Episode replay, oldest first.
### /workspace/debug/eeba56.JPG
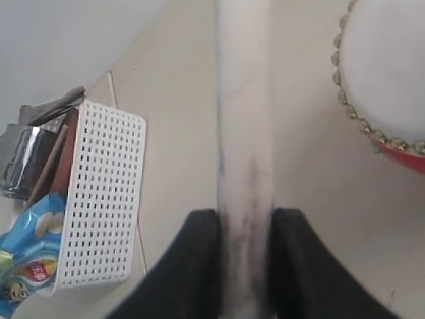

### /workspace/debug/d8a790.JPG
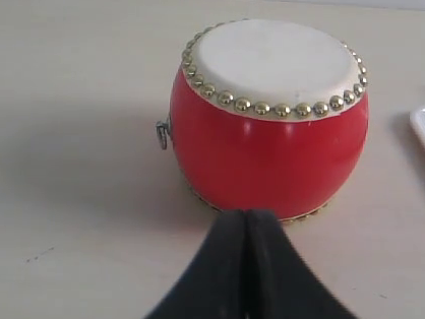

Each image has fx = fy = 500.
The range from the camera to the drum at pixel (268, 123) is 28.4 cm.
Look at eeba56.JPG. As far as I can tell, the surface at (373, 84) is 25.8 cm from the camera.
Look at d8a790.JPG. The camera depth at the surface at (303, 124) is 28.5 cm.
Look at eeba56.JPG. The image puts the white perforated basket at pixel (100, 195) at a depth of 56.6 cm.
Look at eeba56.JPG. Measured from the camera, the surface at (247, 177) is 11.4 cm away.
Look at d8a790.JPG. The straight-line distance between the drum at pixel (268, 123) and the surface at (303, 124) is 2.0 cm.
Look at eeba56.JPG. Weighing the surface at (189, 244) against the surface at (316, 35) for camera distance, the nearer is the surface at (189, 244).
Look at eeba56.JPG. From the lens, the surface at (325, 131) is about 41.1 cm away.
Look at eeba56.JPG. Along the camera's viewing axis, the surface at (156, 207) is 57.8 cm out.
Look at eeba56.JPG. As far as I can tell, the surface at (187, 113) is 56.1 cm from the camera.
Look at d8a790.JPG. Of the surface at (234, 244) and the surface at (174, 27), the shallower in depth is the surface at (234, 244).
